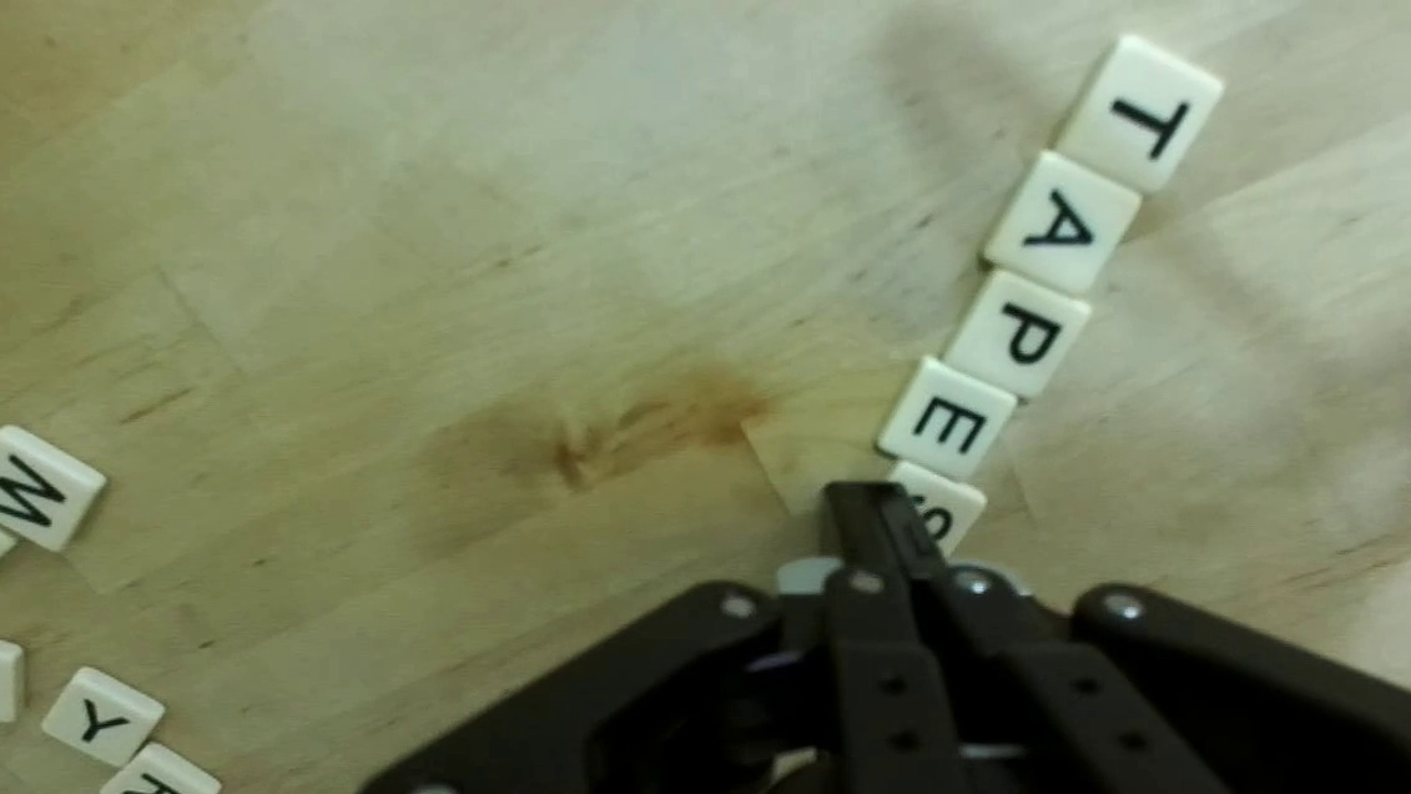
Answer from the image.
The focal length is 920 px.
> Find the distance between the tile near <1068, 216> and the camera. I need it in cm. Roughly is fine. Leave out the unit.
15
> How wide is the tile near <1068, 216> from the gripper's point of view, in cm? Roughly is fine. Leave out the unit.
2
